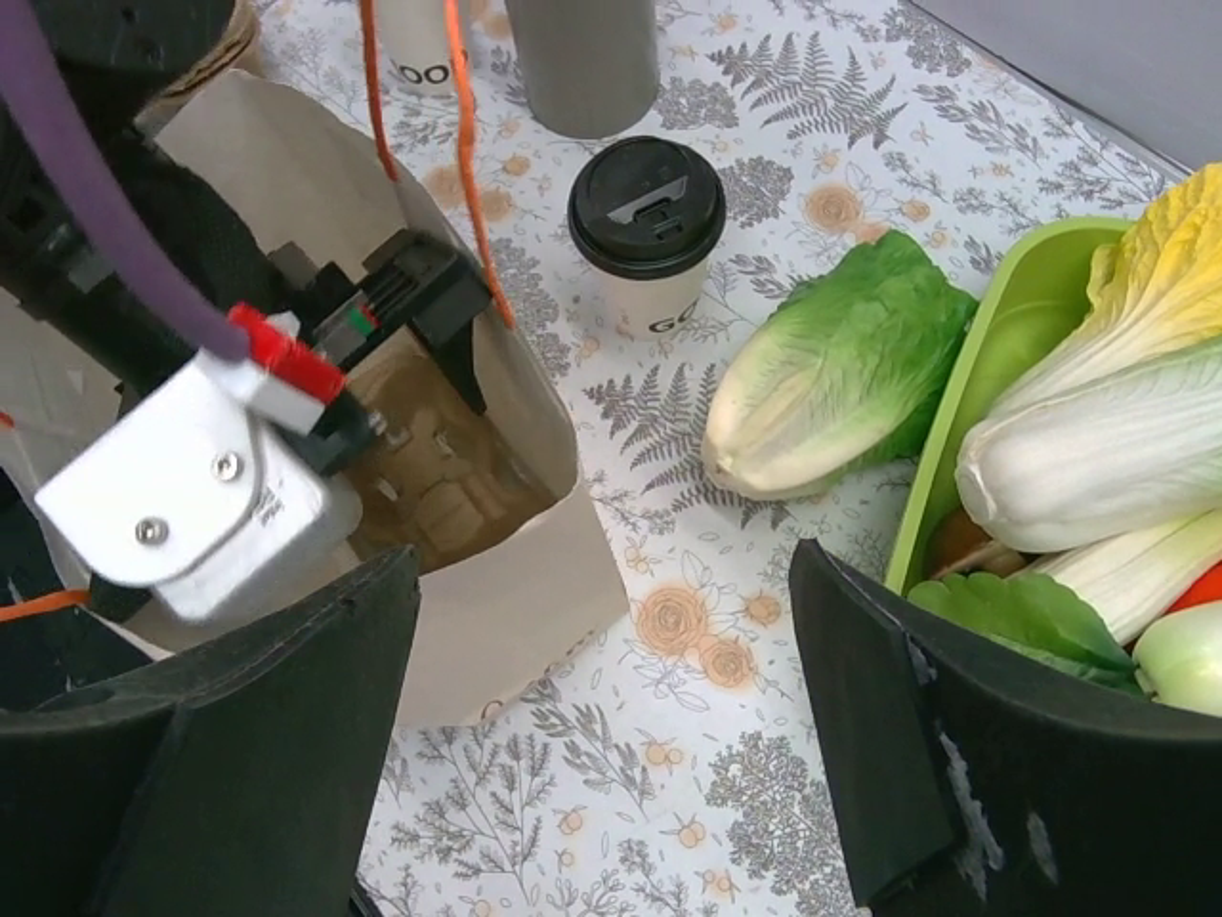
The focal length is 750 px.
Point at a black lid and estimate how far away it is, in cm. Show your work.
Position in the image: (646, 201)
Edges: (569, 208), (724, 208)
Size in pixels = 724 - 569 = 155 px
Real size ≈ 8.5 cm
Depth = focal length * real size / size in pixels = 750 * 8.5 / 155 = 41.1 cm
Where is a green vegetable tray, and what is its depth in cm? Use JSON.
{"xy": [1033, 304], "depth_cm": 48.2}
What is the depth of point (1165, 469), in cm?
32.0
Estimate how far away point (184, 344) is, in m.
0.204
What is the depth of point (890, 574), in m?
0.377
